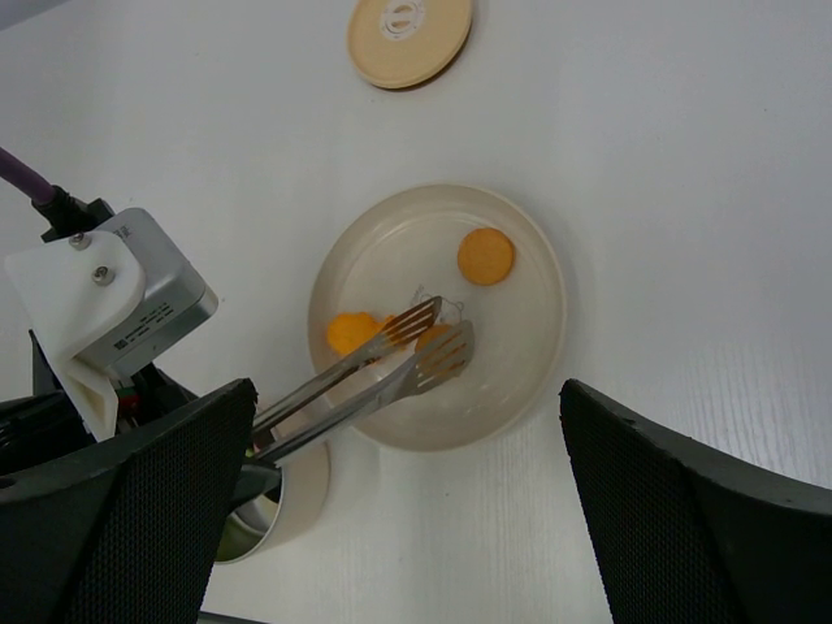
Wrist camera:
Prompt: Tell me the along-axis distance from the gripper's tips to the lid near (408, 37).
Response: Approx. 38.0 centimetres.

